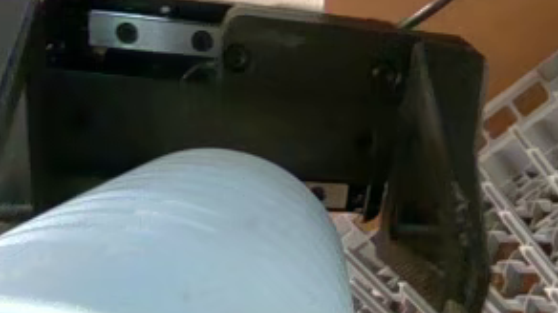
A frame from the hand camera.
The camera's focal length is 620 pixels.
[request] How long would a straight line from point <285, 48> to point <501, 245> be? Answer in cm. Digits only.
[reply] 47.8
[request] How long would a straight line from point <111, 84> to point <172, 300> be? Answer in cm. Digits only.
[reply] 12.4
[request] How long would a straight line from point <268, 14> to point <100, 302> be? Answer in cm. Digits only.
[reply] 11.9
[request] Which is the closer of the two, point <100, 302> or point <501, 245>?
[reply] point <100, 302>
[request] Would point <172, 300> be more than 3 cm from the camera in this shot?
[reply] Yep
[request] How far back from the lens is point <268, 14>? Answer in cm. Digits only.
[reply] 16.7
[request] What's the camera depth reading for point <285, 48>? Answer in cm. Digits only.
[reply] 16.9
